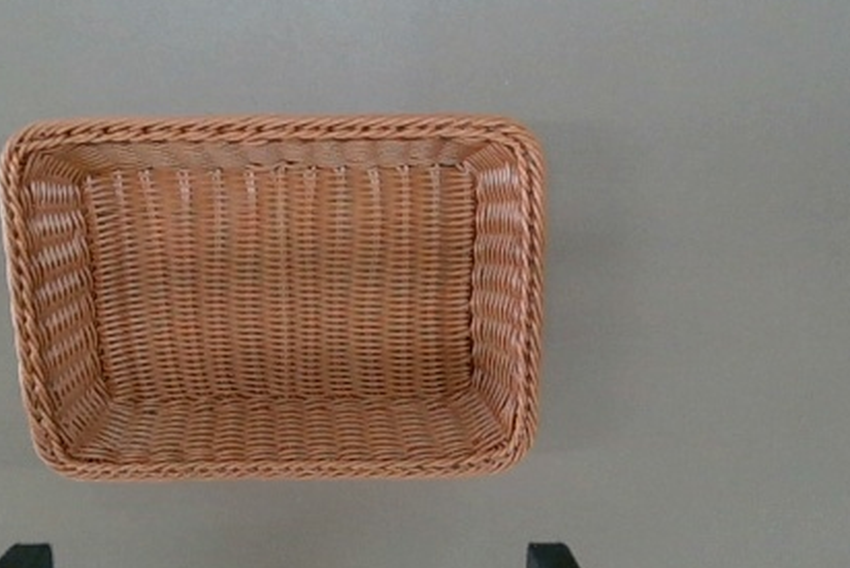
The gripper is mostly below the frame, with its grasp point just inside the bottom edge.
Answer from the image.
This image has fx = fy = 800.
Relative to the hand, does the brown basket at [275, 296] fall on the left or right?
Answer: The side of the gripper that the brown basket is on is the left.
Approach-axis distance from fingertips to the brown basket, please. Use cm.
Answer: The forward offset of the brown basket from the gripper's fingertips along the approach axis is 41.6 centimetres.
